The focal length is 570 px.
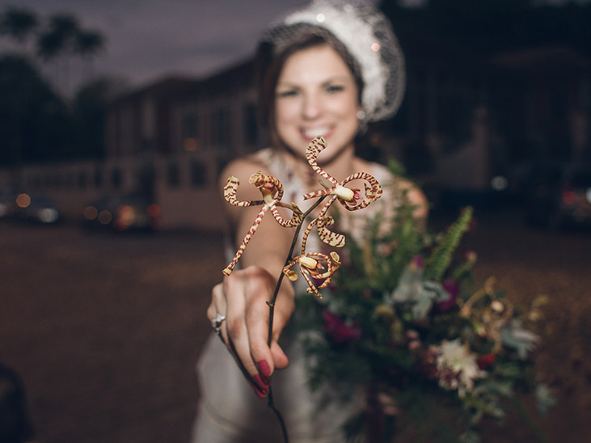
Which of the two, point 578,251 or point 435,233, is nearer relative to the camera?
point 435,233

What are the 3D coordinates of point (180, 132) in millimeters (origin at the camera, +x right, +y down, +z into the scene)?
(-5859, -4550, 29544)

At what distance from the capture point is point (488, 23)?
112 feet

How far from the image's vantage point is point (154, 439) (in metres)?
4.07

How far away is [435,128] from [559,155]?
6837 mm

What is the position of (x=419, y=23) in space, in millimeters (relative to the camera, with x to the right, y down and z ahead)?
(7735, -12409, 34871)

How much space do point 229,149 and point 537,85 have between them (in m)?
17.3

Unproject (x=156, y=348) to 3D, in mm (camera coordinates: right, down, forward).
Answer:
(-1470, 1352, 6175)

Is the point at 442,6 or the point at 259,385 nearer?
the point at 259,385

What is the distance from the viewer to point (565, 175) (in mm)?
13245

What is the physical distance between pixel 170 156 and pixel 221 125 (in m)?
4.99

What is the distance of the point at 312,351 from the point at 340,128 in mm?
581

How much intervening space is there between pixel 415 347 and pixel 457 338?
0.11 meters

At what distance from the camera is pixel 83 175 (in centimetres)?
3251

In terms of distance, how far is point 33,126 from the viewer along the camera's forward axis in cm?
4950

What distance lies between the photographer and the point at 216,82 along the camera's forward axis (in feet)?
79.0

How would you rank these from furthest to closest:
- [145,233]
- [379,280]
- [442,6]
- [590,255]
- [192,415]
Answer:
1. [442,6]
2. [145,233]
3. [590,255]
4. [192,415]
5. [379,280]

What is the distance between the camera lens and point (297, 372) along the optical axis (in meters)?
1.57

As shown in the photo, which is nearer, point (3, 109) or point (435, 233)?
point (435, 233)

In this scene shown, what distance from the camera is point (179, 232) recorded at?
20.0 meters

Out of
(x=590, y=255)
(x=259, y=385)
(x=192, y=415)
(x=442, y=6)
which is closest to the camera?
(x=259, y=385)

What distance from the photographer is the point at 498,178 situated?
2003 centimetres

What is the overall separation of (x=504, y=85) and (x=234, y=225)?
28.2 meters
